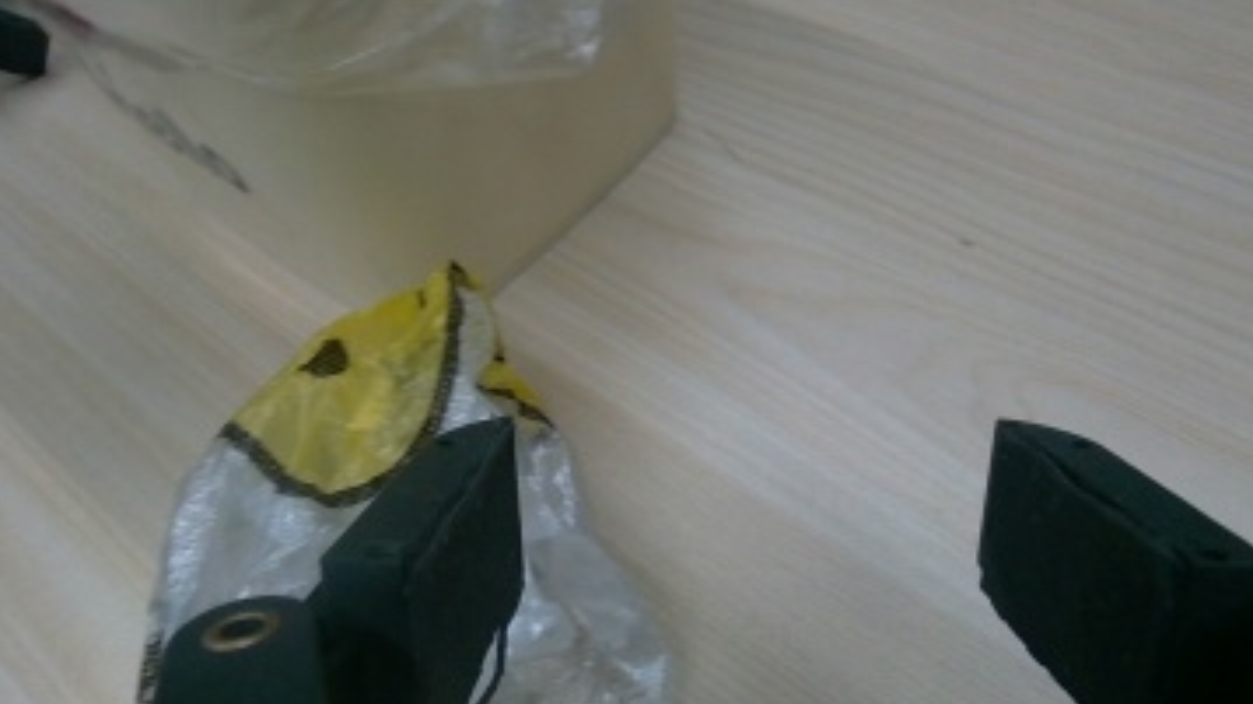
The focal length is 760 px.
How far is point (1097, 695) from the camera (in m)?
0.077
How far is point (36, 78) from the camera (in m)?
0.318
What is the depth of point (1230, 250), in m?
0.232
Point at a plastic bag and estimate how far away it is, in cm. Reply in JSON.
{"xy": [313, 43], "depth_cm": 15.1}
